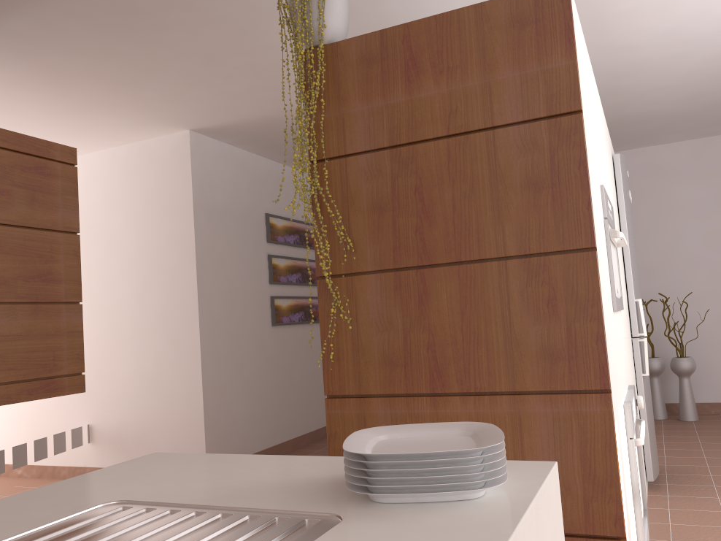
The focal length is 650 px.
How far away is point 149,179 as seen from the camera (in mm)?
4754

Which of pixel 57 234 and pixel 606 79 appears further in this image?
pixel 606 79

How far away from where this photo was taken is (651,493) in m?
3.54

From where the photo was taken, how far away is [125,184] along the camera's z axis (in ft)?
15.9

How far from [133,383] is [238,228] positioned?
1396mm

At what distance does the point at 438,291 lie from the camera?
2.02m

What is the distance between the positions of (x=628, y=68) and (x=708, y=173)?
2431 mm

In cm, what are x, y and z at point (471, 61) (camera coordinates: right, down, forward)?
(34, -65, 201)

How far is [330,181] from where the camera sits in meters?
2.20

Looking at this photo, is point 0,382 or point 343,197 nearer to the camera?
point 343,197

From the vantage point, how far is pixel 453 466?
0.82m

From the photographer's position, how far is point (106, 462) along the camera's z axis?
4.80 m

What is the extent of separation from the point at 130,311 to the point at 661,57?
3947mm

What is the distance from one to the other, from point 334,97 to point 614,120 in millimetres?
3715

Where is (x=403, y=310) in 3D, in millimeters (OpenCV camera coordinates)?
(136, 128, 2068)

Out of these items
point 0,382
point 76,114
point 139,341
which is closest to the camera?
point 0,382

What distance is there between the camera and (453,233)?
201 centimetres

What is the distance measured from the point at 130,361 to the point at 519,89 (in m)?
3.75

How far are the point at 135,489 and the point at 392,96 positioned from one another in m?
1.49

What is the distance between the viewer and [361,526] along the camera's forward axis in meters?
0.77

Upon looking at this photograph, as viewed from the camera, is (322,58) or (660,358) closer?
(322,58)

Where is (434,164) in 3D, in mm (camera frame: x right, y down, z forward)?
(234, -334, 2046)

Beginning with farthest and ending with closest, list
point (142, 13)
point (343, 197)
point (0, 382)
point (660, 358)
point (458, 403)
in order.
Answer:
point (660, 358) > point (142, 13) > point (0, 382) > point (343, 197) > point (458, 403)
